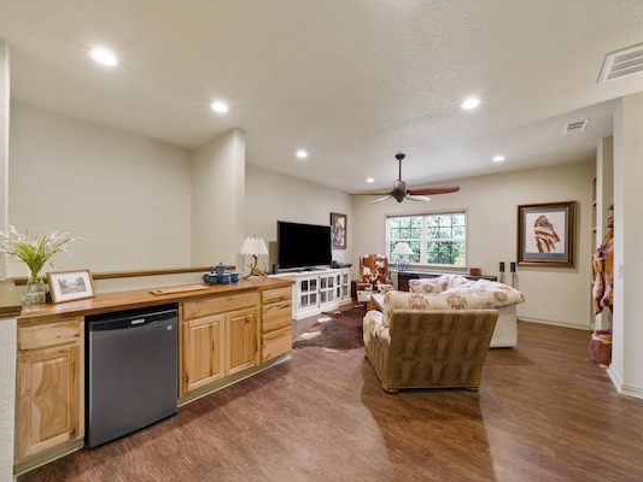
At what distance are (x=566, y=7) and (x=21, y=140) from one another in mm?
4535

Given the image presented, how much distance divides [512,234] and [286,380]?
4.71 m

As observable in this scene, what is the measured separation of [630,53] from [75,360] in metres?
4.34

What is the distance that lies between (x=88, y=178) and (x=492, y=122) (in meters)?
4.58

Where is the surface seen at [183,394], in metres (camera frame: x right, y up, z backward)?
(-1.14, -1.29, -2.33)

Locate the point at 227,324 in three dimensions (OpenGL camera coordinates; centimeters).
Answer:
(-88, -80, -262)

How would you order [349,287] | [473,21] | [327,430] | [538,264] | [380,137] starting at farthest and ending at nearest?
1. [349,287]
2. [538,264]
3. [380,137]
4. [327,430]
5. [473,21]

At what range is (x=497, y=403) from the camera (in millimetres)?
2269

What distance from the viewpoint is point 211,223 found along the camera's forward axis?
363 cm

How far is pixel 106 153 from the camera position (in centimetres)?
330

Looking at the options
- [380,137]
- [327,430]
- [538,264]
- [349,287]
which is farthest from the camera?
[349,287]

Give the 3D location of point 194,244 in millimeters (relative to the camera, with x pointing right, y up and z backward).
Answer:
(-1765, -43, -3924)

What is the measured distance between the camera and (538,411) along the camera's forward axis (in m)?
2.13

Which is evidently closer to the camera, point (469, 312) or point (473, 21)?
point (473, 21)

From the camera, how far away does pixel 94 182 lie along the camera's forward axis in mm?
3227

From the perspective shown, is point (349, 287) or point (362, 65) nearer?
point (362, 65)

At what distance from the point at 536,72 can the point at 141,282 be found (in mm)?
3904

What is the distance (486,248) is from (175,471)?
5507 millimetres

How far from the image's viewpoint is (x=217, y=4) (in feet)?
5.21

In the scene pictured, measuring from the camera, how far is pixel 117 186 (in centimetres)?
339

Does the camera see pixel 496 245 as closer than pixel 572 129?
No

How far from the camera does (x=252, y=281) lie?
319 cm

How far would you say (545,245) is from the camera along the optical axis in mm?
4519
